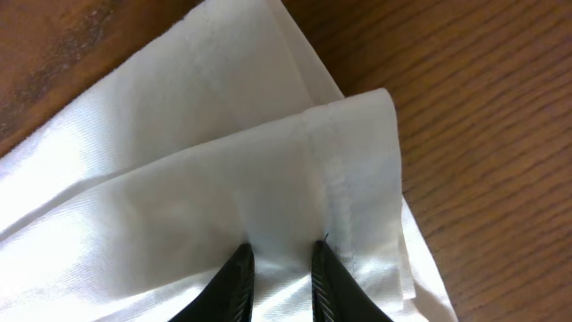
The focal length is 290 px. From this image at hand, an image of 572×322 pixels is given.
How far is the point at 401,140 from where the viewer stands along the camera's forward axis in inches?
3.57

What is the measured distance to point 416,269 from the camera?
3.90 inches

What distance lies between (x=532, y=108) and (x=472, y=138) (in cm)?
1.9

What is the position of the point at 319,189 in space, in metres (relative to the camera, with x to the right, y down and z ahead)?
(0.011, 0.009, 0.090)

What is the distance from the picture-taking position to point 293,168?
0.089 meters

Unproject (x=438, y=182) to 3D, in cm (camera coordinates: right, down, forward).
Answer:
(5.0, 0.7, 9.4)

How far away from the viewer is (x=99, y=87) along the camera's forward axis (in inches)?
3.36

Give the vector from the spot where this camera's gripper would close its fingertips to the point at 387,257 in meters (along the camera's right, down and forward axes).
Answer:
(0.035, -0.003, 0.001)

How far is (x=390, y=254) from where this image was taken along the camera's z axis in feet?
0.312

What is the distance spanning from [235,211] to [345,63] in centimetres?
5.7

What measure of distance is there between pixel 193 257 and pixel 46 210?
0.164 feet

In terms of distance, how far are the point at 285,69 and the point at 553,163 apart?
3.57 inches

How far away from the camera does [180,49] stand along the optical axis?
83 mm

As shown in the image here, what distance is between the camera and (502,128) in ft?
0.294

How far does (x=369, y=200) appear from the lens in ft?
0.299

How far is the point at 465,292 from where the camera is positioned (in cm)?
10.3

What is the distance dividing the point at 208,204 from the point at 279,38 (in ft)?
0.179

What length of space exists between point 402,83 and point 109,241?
0.347 ft

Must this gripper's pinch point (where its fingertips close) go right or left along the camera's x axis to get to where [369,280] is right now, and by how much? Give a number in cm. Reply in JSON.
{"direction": "right", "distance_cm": 2.9}

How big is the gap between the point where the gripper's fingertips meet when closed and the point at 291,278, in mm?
6

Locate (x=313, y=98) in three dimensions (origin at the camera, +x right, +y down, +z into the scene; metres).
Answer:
(0.009, -0.018, 0.087)
